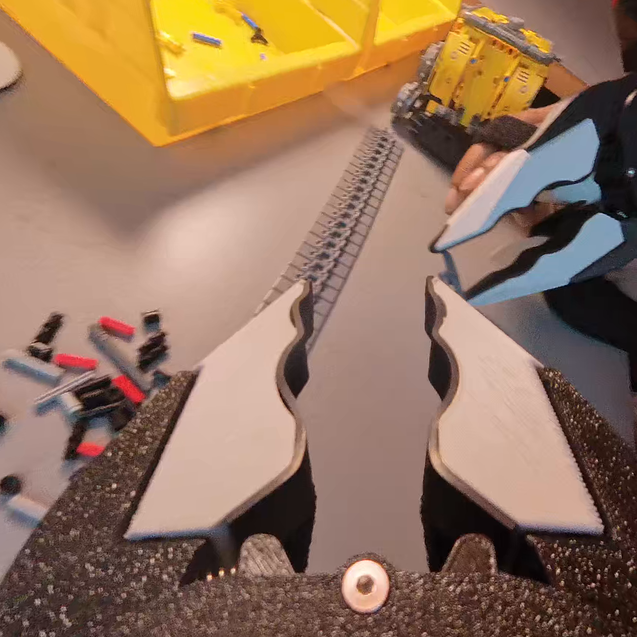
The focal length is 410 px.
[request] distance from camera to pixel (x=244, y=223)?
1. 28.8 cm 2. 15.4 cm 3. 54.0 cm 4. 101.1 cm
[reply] 1.
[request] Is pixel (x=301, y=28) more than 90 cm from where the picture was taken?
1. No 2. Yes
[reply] 1.
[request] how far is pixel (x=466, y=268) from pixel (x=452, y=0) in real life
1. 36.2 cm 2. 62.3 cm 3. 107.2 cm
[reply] 1.
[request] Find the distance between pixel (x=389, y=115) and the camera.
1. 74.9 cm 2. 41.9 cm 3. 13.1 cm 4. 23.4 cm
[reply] 2.
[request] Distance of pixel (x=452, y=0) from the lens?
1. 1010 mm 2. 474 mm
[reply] 2.
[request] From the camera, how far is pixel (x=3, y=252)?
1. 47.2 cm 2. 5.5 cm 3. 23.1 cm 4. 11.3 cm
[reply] 3.
